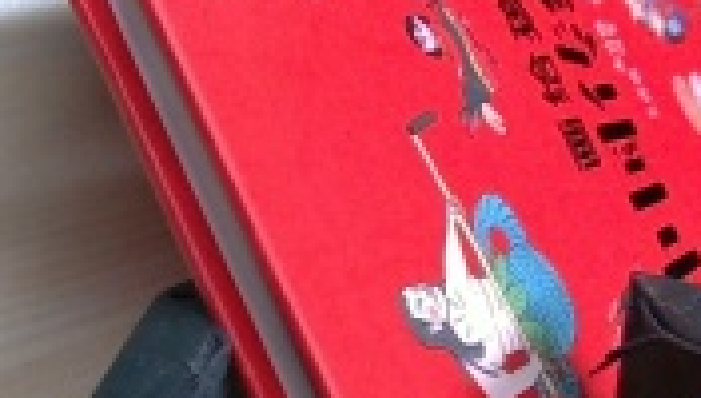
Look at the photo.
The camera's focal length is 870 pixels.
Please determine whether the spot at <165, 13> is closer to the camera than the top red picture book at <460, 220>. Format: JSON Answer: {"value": true}
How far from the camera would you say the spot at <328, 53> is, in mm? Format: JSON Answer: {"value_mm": 105}
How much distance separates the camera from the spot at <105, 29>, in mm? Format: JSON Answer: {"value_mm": 90}
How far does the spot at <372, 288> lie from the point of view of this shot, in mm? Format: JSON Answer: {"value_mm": 91}
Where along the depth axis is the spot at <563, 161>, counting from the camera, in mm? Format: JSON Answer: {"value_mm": 154}
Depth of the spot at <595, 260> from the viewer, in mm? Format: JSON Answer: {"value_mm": 144}
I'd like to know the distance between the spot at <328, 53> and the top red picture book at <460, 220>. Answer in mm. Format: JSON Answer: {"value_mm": 27}
